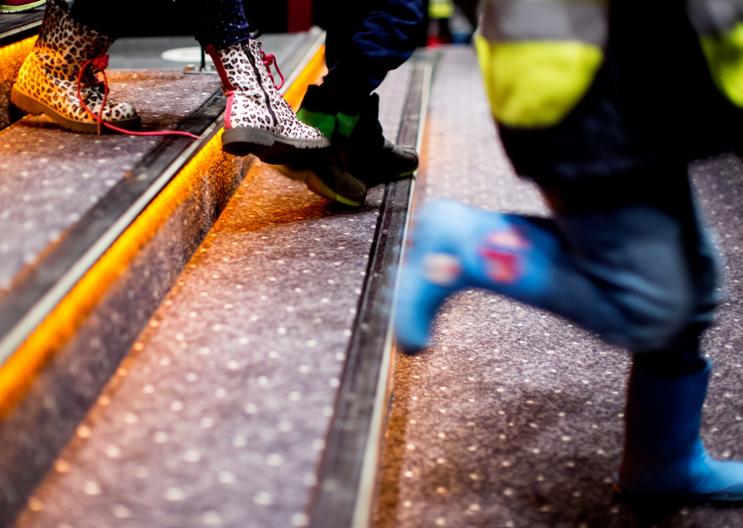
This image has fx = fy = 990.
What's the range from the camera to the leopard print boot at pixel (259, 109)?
The range from the camera to the leopard print boot at pixel (259, 109) is 1.42 meters.
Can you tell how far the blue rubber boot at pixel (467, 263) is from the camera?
The camera is separated from the blue rubber boot at pixel (467, 263) by 1.20 meters.
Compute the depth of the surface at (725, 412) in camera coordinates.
From the viewpoint of this photo, the surface at (725, 412) is 1.41 meters away.
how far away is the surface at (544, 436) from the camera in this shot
The surface at (544, 436) sits 1.36 meters from the camera.
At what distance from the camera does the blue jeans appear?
The blue jeans has a depth from the camera of 1.06 meters.
